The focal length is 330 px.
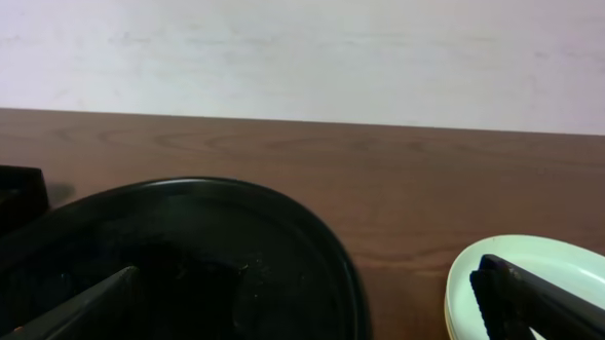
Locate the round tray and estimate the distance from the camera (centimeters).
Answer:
[182, 202], 40.0 centimeters

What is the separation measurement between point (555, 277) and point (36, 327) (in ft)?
1.18

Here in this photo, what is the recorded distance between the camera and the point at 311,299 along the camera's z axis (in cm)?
28.7

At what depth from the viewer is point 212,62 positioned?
1.917 feet

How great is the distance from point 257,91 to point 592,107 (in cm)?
55.2

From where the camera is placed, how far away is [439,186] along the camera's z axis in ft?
1.47

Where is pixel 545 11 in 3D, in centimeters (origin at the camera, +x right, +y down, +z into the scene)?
(35.3, -22.9, 47.7)

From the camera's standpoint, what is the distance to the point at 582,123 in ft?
1.79

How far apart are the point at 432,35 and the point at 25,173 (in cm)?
59.0

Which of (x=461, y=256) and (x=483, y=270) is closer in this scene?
(x=483, y=270)

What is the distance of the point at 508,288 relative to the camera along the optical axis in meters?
0.08

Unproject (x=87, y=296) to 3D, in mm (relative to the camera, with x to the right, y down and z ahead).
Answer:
(-48, 28, 74)

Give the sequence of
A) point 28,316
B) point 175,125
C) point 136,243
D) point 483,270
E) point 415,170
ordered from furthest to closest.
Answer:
point 175,125 > point 415,170 > point 136,243 > point 28,316 > point 483,270

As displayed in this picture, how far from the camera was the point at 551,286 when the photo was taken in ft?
0.24

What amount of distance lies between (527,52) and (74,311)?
62.2 centimetres

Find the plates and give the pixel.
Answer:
[551, 275]

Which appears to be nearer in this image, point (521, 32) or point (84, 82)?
point (521, 32)

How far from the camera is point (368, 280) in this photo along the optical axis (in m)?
0.31

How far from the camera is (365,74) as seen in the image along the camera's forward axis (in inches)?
21.80
